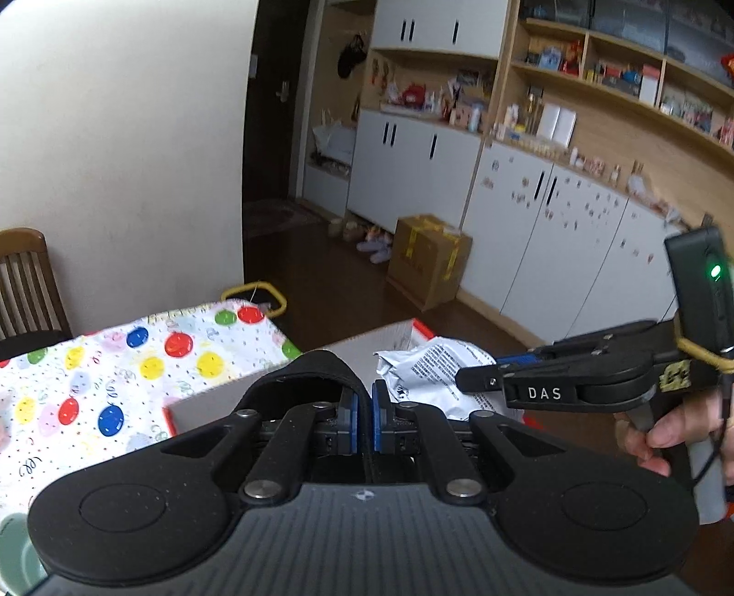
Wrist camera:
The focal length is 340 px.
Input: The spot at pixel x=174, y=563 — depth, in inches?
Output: 1.3
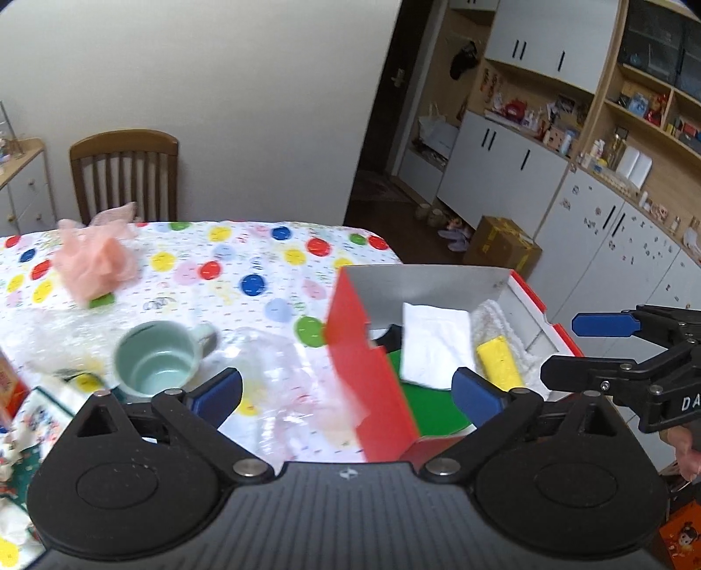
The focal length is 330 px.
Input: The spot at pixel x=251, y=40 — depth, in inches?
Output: 32.1
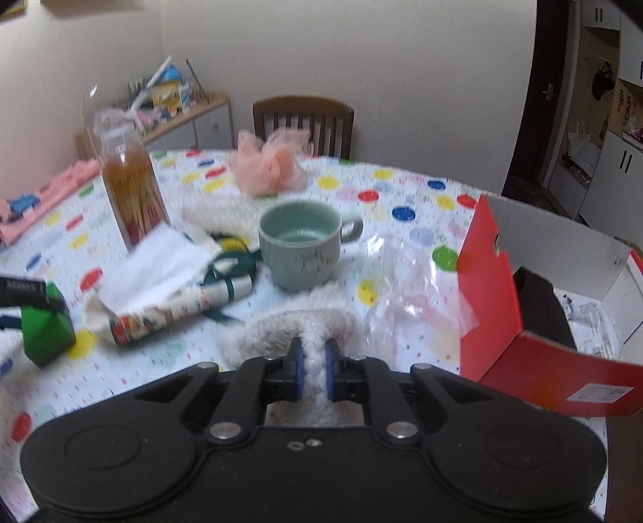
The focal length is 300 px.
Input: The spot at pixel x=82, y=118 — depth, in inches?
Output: 28.0
